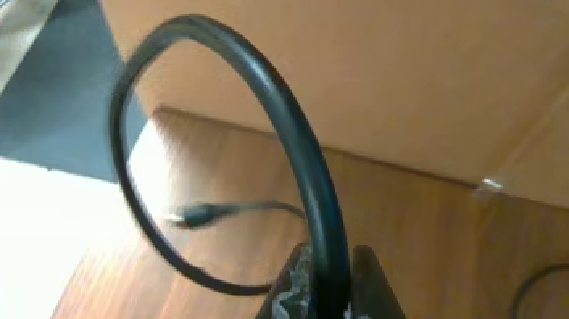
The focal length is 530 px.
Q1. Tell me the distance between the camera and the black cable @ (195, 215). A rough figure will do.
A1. 535 millimetres.

